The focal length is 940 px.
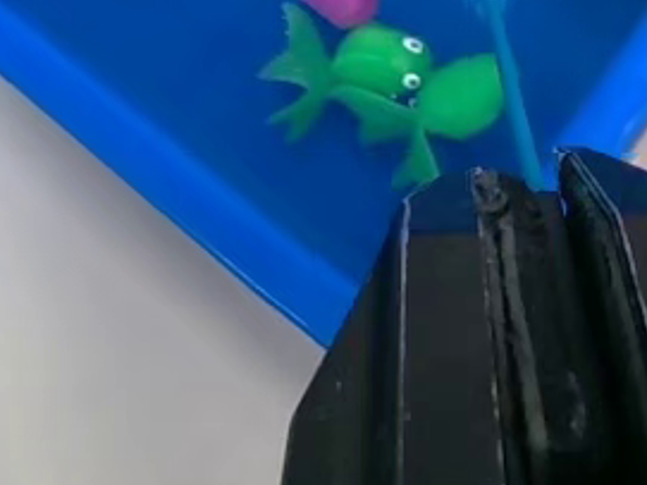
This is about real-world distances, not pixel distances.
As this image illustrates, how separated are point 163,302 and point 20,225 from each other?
0.159 feet

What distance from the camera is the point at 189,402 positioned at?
0.239 meters

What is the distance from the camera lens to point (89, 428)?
0.808ft

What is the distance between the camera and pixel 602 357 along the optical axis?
0.216ft

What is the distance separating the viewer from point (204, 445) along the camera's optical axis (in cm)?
23.6

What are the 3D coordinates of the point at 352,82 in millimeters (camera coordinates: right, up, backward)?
(7, 37, -214)

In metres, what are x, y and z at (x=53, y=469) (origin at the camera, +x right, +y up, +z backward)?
(-0.064, -0.054, -0.247)

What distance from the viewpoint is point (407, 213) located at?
2.94 inches

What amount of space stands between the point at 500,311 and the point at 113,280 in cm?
19.6

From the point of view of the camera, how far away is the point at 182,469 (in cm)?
23.7

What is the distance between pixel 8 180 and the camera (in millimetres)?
268

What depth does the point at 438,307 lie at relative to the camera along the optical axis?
0.213ft

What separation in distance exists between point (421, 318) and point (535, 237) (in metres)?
0.016

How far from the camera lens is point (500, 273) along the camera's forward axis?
0.070 m

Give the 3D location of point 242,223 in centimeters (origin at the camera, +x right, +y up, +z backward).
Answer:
(-1.3, 0.4, -15.9)
